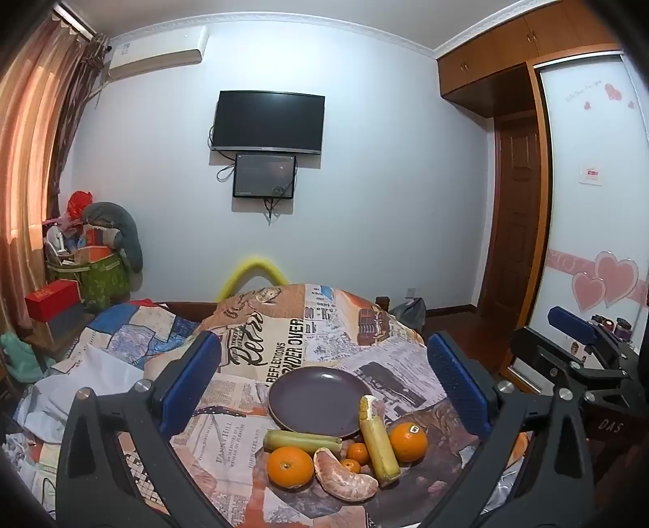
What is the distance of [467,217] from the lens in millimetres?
2046

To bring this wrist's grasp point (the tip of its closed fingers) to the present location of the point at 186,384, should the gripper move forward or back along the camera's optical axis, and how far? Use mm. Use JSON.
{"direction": "back", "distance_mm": 56}

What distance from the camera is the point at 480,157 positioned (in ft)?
6.378

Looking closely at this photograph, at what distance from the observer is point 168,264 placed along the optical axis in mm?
1509

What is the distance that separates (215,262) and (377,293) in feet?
4.156

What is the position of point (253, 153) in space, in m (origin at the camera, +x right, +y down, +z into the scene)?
(-0.459, -0.690, 1.436)

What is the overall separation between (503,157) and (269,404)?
2.597 m

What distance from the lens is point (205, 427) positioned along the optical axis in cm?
30.1

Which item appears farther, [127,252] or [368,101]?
[368,101]

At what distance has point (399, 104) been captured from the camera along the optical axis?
5.402ft

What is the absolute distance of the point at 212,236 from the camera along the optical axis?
1560 millimetres

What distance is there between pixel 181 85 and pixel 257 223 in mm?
1234

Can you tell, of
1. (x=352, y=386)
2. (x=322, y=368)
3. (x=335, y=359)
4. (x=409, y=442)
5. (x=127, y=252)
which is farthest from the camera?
(x=127, y=252)

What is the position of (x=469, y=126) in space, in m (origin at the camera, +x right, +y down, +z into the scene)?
(1.390, -1.311, 1.845)

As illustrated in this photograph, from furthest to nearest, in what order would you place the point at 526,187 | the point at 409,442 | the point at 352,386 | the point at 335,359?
1. the point at 526,187
2. the point at 335,359
3. the point at 352,386
4. the point at 409,442

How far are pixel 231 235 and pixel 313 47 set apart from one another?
1.566 meters

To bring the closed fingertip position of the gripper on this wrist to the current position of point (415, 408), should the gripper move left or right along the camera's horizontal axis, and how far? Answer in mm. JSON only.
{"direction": "right", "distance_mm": 172}

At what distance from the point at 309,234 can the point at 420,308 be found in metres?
0.984

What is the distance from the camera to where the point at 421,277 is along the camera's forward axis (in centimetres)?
205.8

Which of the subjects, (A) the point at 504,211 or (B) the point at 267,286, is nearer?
(B) the point at 267,286

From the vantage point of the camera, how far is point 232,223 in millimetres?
1576

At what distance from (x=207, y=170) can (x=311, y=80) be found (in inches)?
38.67

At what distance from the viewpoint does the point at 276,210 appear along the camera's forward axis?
1630 mm

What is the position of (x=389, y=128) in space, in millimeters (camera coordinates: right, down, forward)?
(488, -1022, 1677)

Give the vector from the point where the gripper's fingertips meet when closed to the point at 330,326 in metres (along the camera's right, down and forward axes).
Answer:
(0.017, 0.165, 0.635)

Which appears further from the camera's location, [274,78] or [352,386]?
[274,78]

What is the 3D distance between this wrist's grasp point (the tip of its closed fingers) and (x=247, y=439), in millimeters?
315
